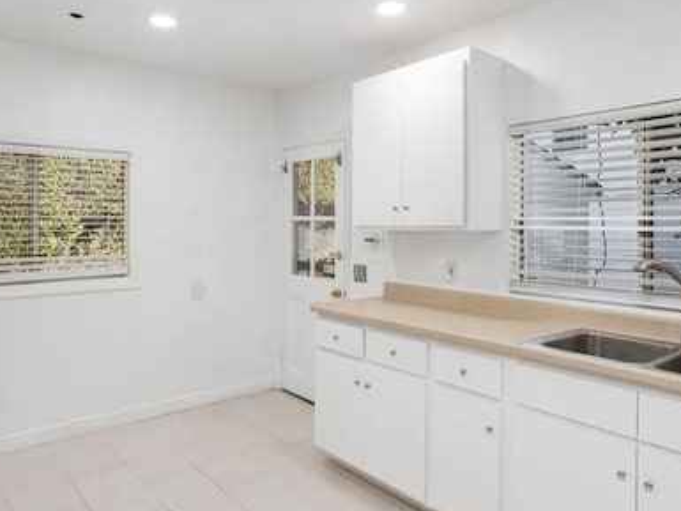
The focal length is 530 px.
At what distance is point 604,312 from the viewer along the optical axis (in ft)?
8.25

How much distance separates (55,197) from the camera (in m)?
3.39

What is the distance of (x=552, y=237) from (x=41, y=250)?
3063 millimetres

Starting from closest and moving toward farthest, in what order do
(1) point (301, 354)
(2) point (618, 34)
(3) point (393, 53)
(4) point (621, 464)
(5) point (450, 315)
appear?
(4) point (621, 464), (2) point (618, 34), (5) point (450, 315), (3) point (393, 53), (1) point (301, 354)

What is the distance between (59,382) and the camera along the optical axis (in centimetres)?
343

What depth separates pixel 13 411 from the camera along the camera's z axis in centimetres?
326

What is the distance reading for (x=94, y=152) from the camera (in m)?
3.51

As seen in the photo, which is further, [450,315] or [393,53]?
[393,53]

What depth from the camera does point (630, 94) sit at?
2.43 metres

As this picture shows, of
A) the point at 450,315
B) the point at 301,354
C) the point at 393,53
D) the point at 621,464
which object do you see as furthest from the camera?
the point at 301,354

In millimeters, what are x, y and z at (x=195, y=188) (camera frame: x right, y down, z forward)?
(-1122, -522, 4029)

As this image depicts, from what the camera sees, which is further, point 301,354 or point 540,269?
point 301,354

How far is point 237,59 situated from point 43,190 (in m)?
1.55

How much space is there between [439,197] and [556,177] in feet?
1.92

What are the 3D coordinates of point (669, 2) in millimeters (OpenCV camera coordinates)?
(1393, -1080, 2295)

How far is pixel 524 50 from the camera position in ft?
9.18

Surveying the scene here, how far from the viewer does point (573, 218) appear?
2.69 meters

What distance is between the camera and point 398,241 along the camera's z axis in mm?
3509

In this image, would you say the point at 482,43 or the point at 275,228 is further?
the point at 275,228

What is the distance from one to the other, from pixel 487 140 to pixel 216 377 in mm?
2747

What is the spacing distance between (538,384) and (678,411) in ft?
1.54

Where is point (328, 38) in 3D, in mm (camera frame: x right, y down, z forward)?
(-81, -1335, 3198)

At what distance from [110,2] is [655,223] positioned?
9.24ft
